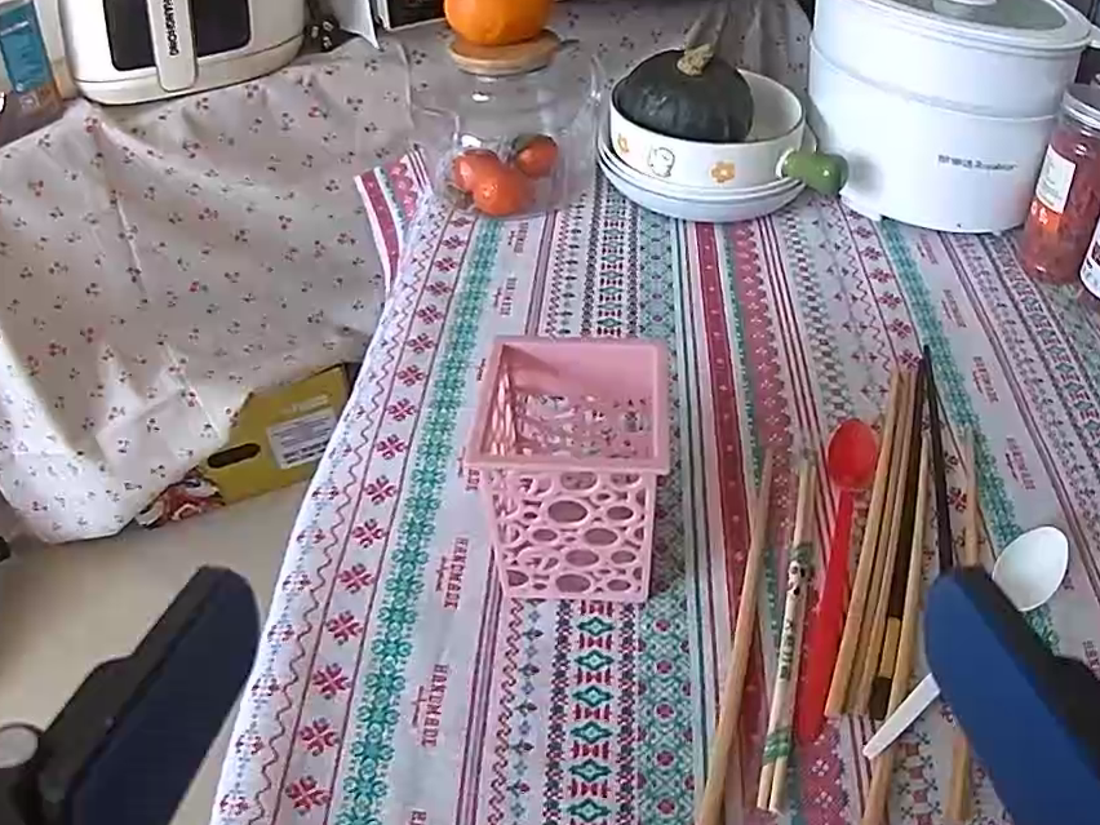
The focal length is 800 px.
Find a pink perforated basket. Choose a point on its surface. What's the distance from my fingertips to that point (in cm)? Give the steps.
Where the fingertips would meet: pixel (585, 558), depth ≈ 13.1 cm
Pink perforated basket: pixel (573, 474), depth ≈ 29.8 cm
Ahead = object depth - fingertip depth = 29.8 - 13.1 = 16.7 cm
Right of the fingertips ≈ -0.5 cm
Down from the fingertips ≈ 1.2 cm
Straight-line distance = sqrt(ahead^2 + right^2 + down^2) = sqrt(16.7^2 + (-0.5)^2 + 1.2^2) = 16.8 cm
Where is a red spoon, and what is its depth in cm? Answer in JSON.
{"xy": [838, 533], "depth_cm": 37.0}
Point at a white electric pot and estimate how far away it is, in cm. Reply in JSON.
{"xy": [947, 107], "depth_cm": 49.6}
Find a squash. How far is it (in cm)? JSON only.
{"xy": [679, 97], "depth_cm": 54.7}
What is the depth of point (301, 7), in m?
0.650
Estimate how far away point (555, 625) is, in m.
0.344
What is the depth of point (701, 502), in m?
0.397
